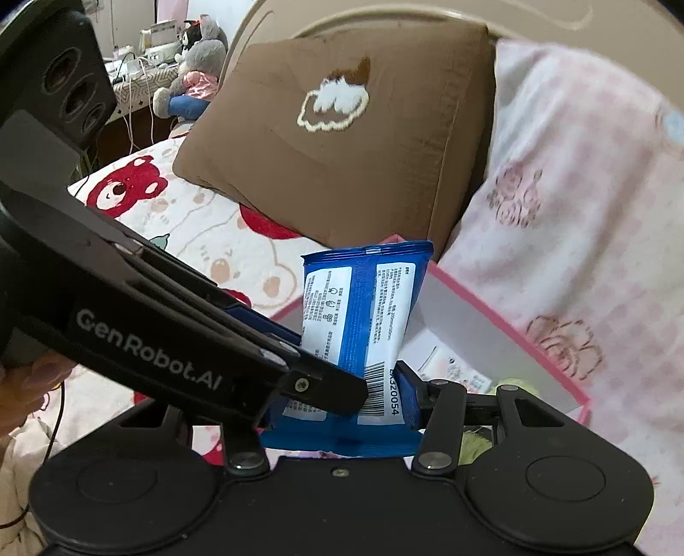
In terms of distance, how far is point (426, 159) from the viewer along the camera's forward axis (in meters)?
0.330

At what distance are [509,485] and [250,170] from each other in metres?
0.550

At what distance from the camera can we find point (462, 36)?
0.252 m

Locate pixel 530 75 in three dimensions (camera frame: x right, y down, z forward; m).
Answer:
(0.190, -0.221, 0.218)

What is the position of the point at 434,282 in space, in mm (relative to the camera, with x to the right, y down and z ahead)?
(101, -14, 334)

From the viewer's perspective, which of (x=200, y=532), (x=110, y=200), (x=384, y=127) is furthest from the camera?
(x=110, y=200)

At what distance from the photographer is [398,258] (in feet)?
0.504

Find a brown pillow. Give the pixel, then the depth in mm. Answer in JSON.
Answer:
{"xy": [342, 141], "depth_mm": 381}

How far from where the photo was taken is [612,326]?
21.7 centimetres

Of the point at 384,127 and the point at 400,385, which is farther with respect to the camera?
the point at 384,127

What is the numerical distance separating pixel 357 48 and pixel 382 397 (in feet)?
1.490

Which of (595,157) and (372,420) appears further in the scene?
(595,157)

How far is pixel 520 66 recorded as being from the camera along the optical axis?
0.224m

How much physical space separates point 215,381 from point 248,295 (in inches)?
14.97

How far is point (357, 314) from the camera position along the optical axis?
14.5cm

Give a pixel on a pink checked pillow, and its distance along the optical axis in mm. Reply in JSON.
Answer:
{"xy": [577, 214], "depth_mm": 219}

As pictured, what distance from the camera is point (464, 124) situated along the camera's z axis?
0.303 m

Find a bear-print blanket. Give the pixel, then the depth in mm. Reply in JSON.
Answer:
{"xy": [205, 240], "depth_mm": 504}

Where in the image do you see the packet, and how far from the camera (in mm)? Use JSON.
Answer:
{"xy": [364, 308], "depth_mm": 145}

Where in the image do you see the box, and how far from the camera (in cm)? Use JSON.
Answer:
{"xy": [549, 366], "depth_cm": 25.4}

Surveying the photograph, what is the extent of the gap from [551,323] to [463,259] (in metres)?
0.128

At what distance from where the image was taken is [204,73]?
0.872m
